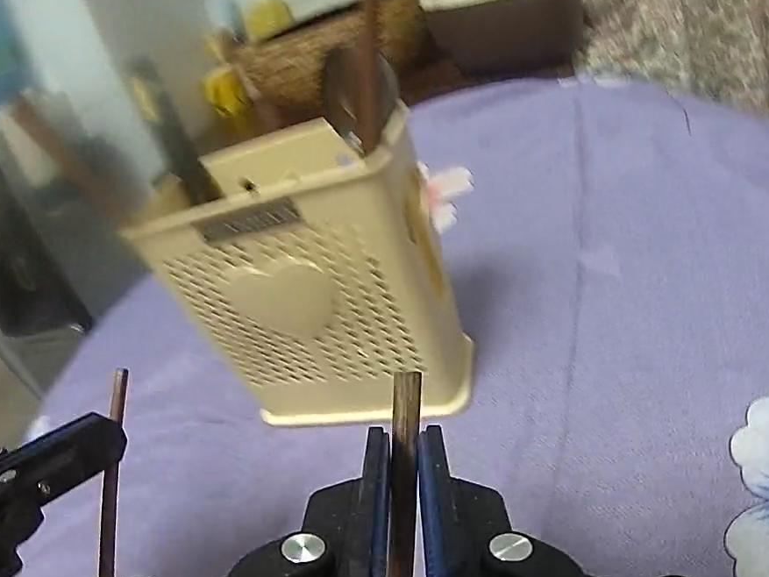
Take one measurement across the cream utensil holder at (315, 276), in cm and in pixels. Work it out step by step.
True span ≈ 16.8 cm
Opposite edges: (255, 139), (336, 421)
Apparent span = √((336 - 255)² + (421 - 139)²) = 293 px
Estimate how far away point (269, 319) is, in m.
0.26
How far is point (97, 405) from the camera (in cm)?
40.6
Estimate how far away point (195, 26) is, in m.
1.10
